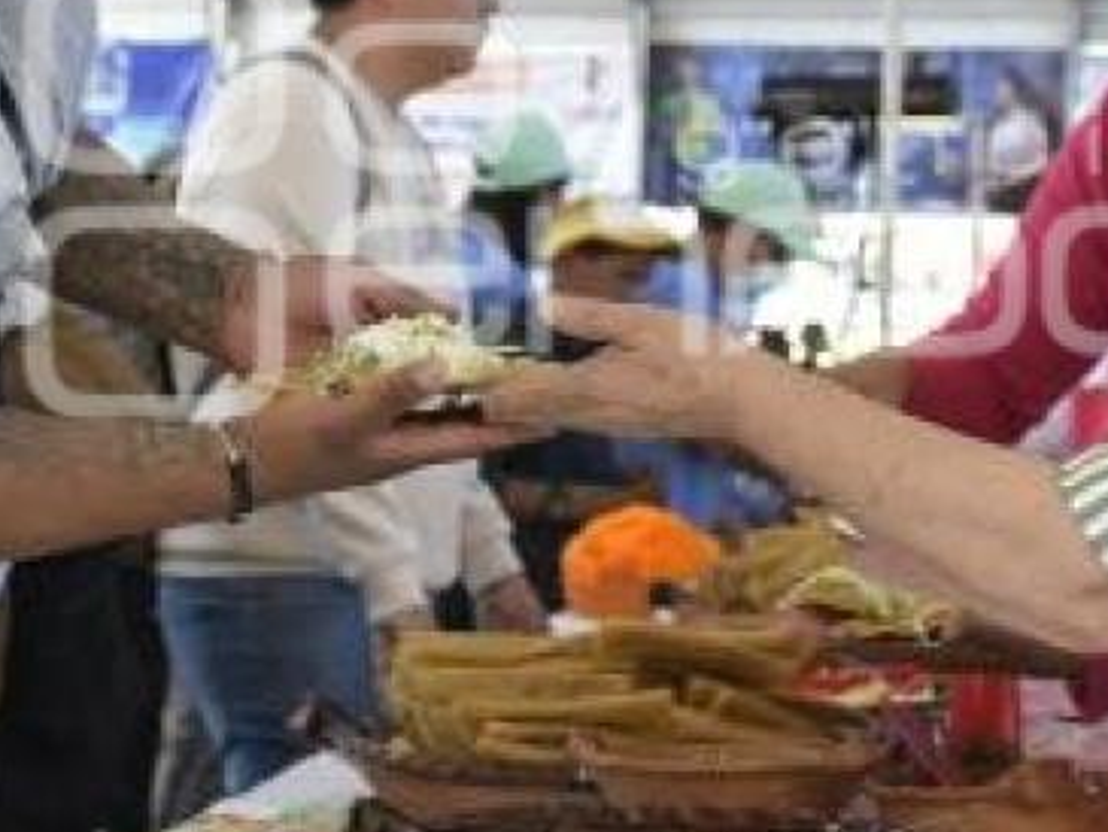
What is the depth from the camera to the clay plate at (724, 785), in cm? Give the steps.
Opposite edges: (579, 777), (871, 781)
Real size across the line of sight ≈ 20.8 cm
Apparent size = √((871 − 579)² + (781 − 777)²) = 292 px
Focal length ≈ 2710 px
Depth = focal length × real size ÷ apparent size = 2710 × 20.8 ÷ 292 = 193.0 cm
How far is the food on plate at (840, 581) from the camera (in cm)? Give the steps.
Opposite edges: (706, 576), (961, 625)
Real size across the line of sight ≈ 27.5 cm
Apparent size = √((961 − 706)² + (625 − 576)²) = 260 px
Depth = focal length × real size ÷ apparent size = 2710 × 27.5 ÷ 260 = 286.6 cm
